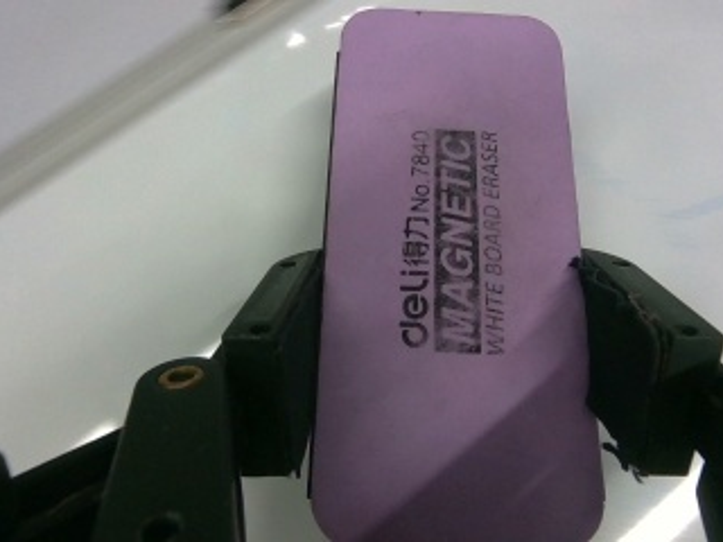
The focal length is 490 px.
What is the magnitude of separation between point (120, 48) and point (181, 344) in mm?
107

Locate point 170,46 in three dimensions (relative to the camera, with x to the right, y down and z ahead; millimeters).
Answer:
(-58, -69, 153)

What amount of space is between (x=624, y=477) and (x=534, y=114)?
81 millimetres

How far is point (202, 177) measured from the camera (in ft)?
0.46

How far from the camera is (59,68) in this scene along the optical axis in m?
0.17

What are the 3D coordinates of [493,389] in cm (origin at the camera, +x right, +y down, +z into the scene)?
(2.1, 1.9, 7.7)

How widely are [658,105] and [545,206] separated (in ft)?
0.24

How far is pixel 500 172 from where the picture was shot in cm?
8.7

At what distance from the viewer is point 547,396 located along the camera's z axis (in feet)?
0.25

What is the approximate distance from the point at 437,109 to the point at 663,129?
0.08 metres

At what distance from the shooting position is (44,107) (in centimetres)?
16.5

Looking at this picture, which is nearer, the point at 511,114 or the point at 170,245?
the point at 511,114

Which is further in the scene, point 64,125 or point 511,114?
point 64,125

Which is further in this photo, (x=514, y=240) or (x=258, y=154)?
(x=258, y=154)

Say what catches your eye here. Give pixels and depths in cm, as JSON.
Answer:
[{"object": "purple magnetic eraser", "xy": [455, 258], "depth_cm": 8.3}]

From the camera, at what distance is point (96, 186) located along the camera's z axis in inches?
5.63

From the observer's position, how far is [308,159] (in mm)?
137

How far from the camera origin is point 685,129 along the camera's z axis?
0.12 metres
